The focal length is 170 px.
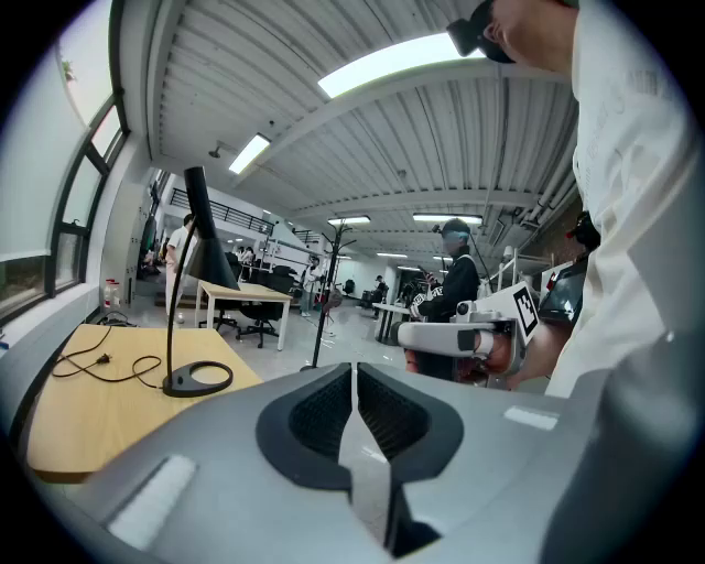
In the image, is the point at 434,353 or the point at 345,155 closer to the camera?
the point at 434,353

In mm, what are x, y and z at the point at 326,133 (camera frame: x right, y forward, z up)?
(-319, 1735, 1949)

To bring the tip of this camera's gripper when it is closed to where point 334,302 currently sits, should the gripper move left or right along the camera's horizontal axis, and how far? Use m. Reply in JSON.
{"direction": "left", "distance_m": 0.176}

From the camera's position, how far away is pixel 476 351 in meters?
0.142

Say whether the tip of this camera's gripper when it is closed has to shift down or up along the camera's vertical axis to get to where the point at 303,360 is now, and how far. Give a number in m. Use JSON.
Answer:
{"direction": "down", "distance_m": 0.947}

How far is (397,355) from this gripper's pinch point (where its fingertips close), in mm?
3040

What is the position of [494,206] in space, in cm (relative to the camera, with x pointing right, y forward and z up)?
(257.7, 229.3, 137.0)

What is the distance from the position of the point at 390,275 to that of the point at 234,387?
5.399 meters

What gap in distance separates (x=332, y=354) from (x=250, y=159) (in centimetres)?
308.8

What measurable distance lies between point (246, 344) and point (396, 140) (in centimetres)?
328.7

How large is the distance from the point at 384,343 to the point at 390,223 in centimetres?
306.9

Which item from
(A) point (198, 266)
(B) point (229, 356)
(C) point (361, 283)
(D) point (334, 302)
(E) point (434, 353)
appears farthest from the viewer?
(C) point (361, 283)

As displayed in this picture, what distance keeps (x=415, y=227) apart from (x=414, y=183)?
1.871m

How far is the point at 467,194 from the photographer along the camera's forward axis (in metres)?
2.151

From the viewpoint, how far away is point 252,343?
203.4cm

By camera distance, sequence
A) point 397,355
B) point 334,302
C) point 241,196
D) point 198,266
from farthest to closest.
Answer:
point 241,196
point 397,355
point 334,302
point 198,266

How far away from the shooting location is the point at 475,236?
368.9 centimetres

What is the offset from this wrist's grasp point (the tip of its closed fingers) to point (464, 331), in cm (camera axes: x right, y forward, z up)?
(10.5, 3.4, 0.5)

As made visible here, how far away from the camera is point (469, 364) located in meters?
0.162

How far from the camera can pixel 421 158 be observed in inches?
72.95

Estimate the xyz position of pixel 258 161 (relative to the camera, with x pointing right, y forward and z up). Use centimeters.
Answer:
(-148.6, 211.3, 194.6)

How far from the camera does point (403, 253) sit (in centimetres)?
539.1

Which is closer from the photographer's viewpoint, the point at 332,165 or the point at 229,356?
the point at 229,356

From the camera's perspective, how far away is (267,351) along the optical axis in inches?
75.63

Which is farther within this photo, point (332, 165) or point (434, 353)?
point (332, 165)

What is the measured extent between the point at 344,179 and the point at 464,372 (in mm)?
3306

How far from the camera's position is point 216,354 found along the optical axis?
48.2 centimetres
